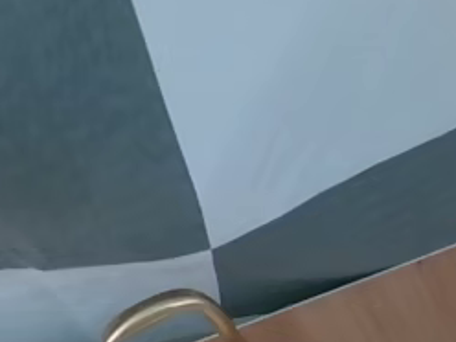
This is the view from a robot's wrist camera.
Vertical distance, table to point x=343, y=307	0.000 m
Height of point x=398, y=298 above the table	0.000 m
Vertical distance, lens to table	0.350 m
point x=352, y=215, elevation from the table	0.051 m
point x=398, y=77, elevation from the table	0.116 m
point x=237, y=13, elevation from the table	0.169 m
